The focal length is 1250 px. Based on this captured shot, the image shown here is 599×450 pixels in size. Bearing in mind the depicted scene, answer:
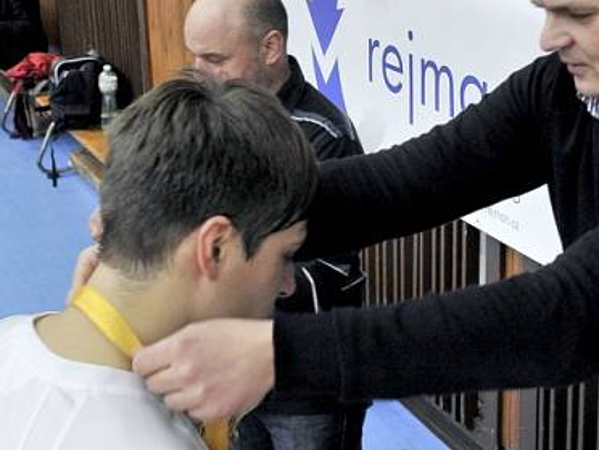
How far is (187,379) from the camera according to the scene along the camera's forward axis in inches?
59.0

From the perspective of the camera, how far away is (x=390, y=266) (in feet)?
17.3

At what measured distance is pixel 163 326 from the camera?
62.3 inches

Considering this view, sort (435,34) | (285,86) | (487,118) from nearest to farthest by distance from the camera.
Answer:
(487,118)
(285,86)
(435,34)

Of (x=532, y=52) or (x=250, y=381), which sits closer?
(x=250, y=381)

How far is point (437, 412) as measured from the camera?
5079mm

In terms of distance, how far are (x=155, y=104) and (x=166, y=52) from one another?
20.4 ft

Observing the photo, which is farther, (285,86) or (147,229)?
(285,86)

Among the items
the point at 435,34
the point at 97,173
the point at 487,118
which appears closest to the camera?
the point at 487,118

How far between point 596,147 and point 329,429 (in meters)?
1.50

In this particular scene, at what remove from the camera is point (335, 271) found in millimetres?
3255

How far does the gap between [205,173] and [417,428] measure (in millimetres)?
3759

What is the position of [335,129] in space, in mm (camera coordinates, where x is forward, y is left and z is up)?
(3277, -95, 249)

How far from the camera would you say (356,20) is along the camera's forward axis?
4.82 meters

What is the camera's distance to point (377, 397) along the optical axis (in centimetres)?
163

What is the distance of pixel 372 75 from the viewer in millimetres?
4774

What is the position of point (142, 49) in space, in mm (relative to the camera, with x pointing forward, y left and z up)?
(8123, 1017, 1138)

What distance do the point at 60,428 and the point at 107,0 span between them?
746 cm

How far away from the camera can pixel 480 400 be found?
479cm

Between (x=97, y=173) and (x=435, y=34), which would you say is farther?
(x=97, y=173)

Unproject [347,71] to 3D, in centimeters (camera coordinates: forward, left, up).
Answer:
(499, -19, 61)

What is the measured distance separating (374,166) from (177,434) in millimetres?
824

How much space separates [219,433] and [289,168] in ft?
1.54
